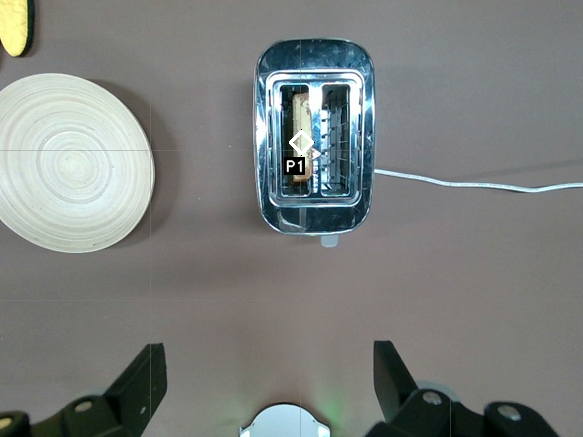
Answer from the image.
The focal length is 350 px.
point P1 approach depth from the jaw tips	29.3 cm.
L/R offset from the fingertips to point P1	Right 2.3 cm.
